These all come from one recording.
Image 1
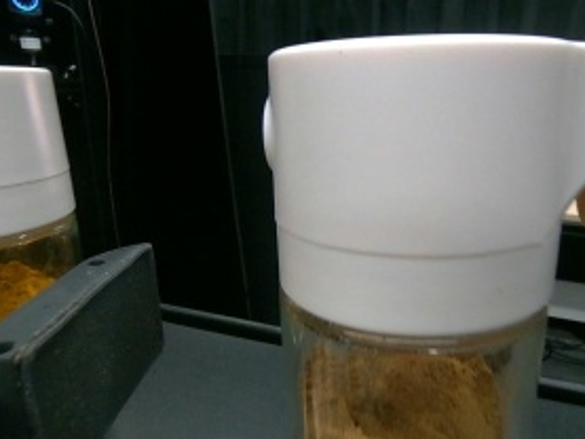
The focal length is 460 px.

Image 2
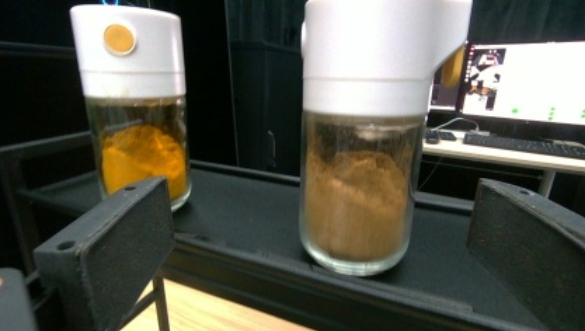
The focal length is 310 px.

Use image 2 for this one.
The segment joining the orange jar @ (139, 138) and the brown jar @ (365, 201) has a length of 12.9 cm.
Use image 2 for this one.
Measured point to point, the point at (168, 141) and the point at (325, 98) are 10.6 cm apart.
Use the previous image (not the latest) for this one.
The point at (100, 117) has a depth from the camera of 133.1 cm.
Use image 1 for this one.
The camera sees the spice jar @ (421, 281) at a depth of 7.1 cm.
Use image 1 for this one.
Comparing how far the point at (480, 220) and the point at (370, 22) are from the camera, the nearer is the point at (480, 220).
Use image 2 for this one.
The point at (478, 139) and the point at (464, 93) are 27.2 cm apart.
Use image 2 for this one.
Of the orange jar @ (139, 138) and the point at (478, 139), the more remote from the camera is the point at (478, 139).
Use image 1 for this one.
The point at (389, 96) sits 6.6 cm from the camera.
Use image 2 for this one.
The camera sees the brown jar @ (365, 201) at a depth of 13.1 cm.
